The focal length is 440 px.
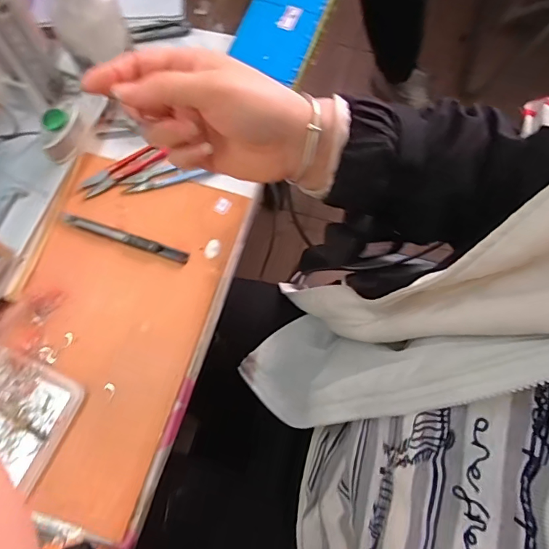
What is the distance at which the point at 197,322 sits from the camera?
16.21 inches

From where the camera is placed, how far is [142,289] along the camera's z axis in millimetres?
418

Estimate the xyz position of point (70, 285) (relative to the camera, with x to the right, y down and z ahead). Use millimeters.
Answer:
(-192, 11, 417)

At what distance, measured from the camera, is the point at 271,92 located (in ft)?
0.95

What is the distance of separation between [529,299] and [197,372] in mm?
280

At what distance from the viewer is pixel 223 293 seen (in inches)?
16.64

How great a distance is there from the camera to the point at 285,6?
1.657 feet

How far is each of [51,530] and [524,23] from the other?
1613 millimetres

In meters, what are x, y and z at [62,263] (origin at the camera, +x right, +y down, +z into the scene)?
(-0.203, -0.010, 0.423)

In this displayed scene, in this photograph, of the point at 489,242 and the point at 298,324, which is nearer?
the point at 489,242

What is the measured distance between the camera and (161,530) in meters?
0.43

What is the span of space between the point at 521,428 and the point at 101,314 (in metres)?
0.34

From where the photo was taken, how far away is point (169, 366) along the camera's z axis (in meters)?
0.40

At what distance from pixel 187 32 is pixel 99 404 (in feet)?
1.40

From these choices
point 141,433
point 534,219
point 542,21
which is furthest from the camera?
point 542,21

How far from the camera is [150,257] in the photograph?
426mm

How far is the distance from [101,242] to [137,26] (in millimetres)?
278

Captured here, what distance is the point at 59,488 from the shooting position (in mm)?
354

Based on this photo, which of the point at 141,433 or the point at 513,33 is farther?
the point at 513,33

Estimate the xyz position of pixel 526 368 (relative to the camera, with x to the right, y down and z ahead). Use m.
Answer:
(0.124, 0.046, 0.218)

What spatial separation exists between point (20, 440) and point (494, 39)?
5.113 feet

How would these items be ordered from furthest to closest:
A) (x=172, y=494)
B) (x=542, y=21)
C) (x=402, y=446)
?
(x=542, y=21) > (x=172, y=494) > (x=402, y=446)

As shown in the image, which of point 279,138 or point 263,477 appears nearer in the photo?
point 279,138
